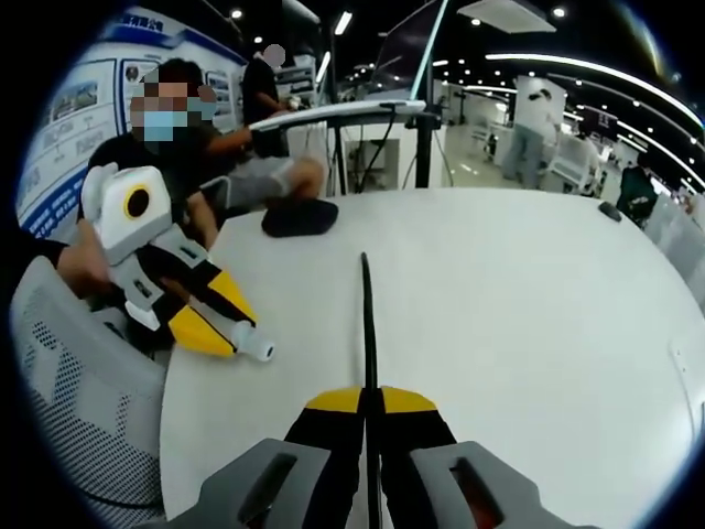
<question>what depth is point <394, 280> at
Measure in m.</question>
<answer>0.207 metres</answer>
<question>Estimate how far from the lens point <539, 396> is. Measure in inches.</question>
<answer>4.4 inches</answer>
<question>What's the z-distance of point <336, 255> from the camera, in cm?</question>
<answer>23.9 centimetres</answer>
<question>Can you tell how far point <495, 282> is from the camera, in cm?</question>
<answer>19.9 centimetres</answer>
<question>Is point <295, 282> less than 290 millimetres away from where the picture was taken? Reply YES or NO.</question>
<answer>YES</answer>
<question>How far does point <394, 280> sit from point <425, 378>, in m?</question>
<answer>0.095 metres</answer>
